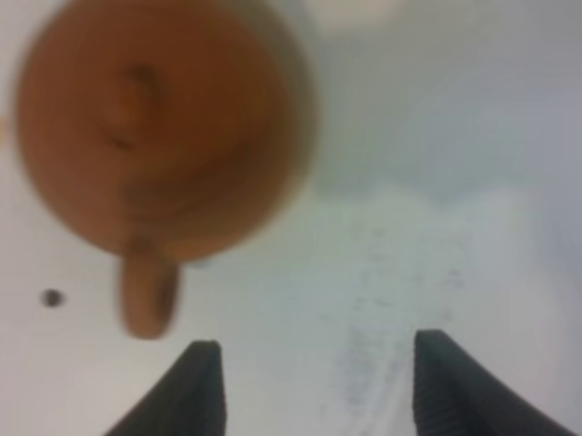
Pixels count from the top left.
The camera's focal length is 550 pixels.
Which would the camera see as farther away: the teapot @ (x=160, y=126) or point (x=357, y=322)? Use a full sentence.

Comparing the teapot @ (x=160, y=126) with point (x=357, y=322), the object at greater depth is point (x=357, y=322).

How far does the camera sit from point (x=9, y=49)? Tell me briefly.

The depth of point (x=9, y=49) is 21.7 cm.

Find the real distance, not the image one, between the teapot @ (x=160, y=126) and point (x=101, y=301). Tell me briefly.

Straight-line distance, the teapot @ (x=160, y=126) to point (x=101, y=301): 9.3 cm.

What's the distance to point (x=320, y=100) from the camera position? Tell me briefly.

The depth at point (x=320, y=100) is 23.3 cm.

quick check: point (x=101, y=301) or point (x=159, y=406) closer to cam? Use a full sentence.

Of point (x=159, y=406) and point (x=101, y=301), the one nearer the lens is point (x=159, y=406).

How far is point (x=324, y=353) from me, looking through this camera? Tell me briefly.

The range from the camera to point (x=324, y=353) is 26.0 cm.

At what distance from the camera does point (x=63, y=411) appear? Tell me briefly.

Along the camera's viewing axis, point (x=63, y=411) is 25.6 cm out.

